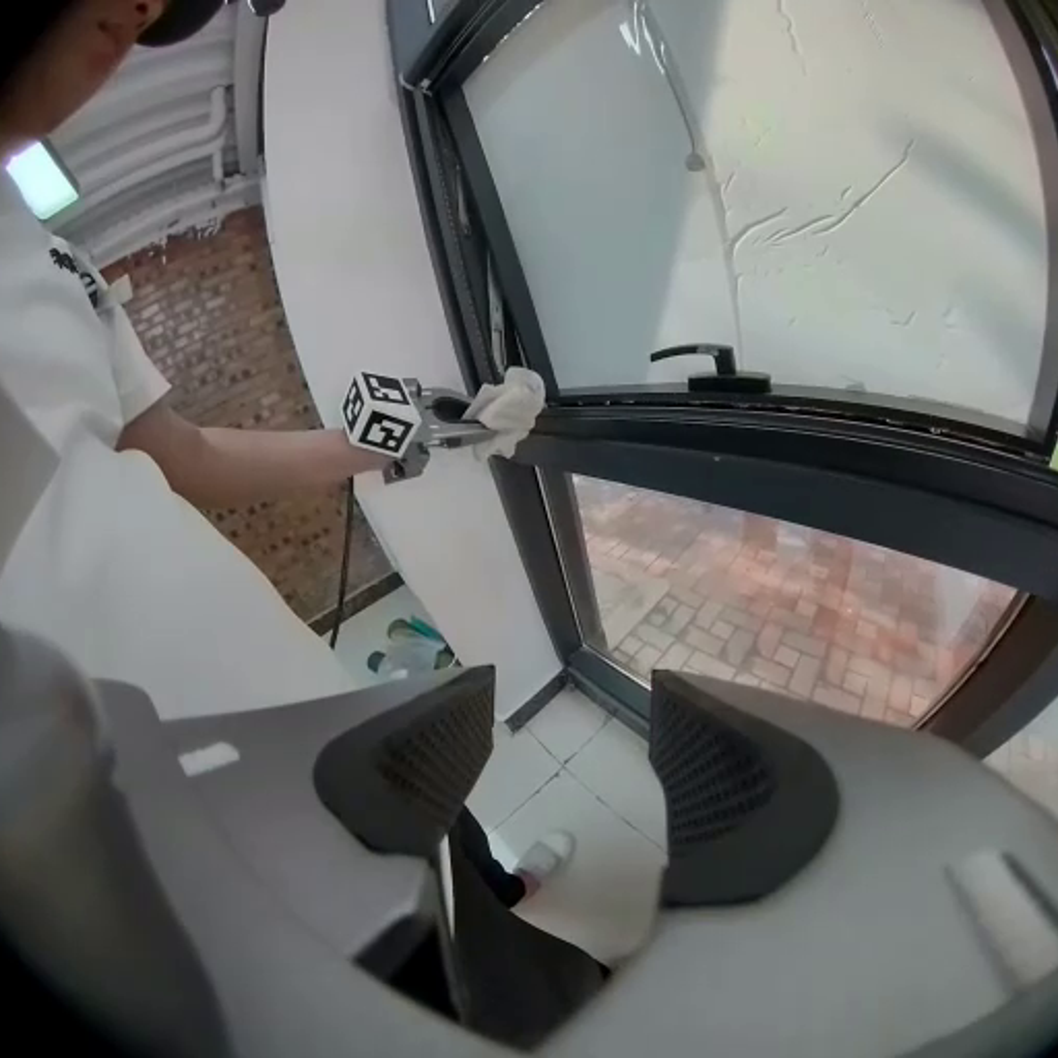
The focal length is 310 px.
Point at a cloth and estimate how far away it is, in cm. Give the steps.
Pixel: (509, 410)
Edge pixels: (477, 393), (528, 431)
Size in pixels = sqrt((528 - 477)^2 + (431 - 393)^2) = 64 px
Real size ≈ 9.0 cm
Depth = focal length * real size / size in pixels = 310 * 9.0 / 64 = 43.6 cm
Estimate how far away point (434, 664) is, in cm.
109.4
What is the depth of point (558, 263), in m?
0.438
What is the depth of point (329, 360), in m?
0.402
